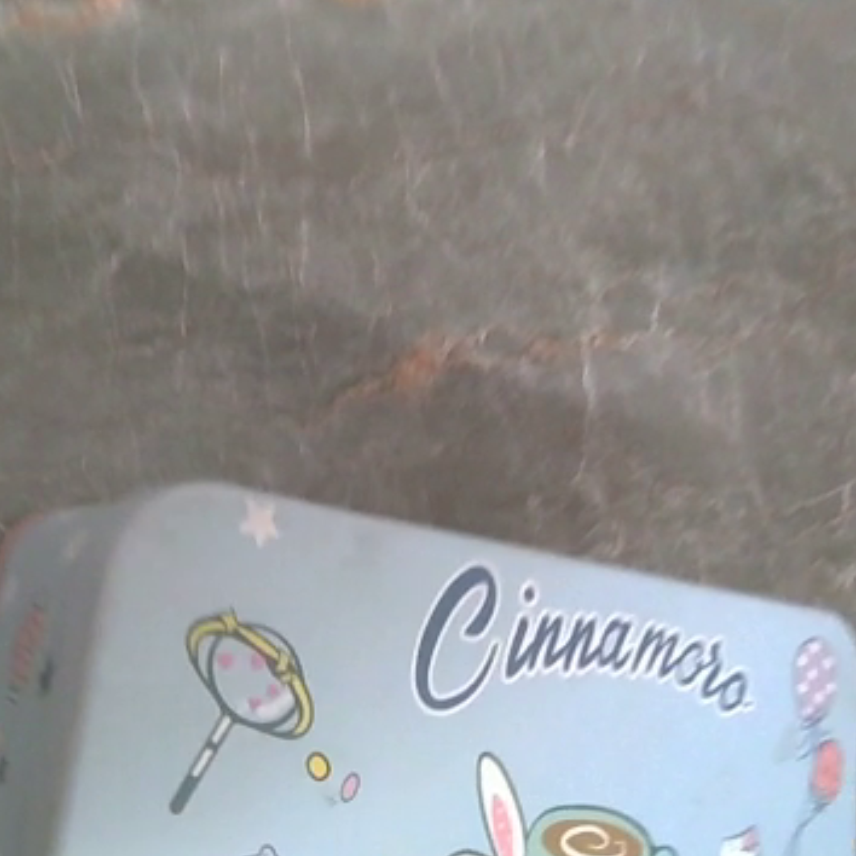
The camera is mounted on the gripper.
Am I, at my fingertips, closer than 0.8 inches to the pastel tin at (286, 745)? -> No
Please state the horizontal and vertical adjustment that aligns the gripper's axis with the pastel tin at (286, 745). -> 0.6 inches to the left, 1.0 inches down
